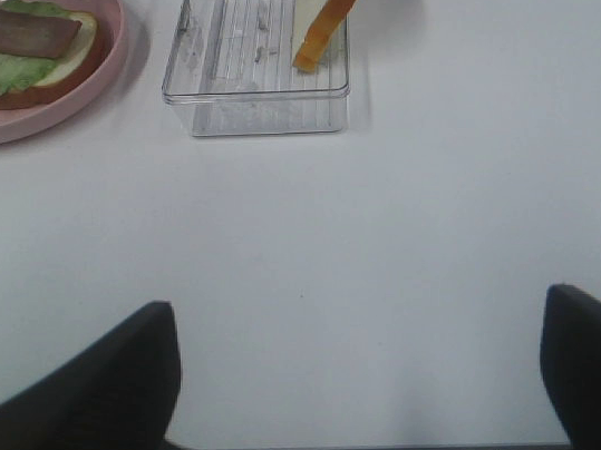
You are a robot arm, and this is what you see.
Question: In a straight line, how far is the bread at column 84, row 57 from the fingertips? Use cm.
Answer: Approximately 41.6 centimetres.

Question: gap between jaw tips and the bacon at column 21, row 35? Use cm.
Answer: Approximately 45.0 centimetres.

